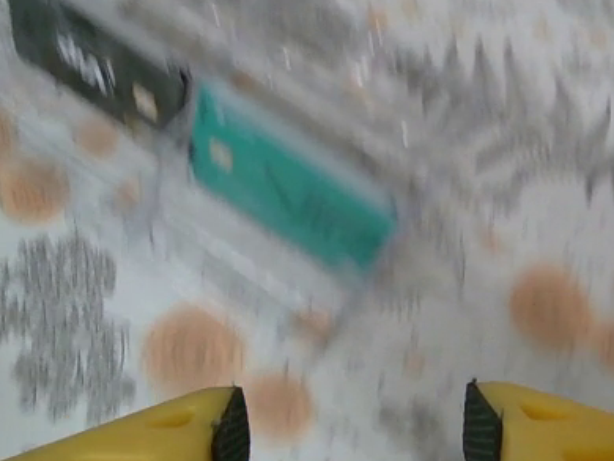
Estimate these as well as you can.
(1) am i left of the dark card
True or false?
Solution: false
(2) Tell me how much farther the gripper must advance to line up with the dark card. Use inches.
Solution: 7.2 inches
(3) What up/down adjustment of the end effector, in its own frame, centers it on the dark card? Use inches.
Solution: 0.4 inches up
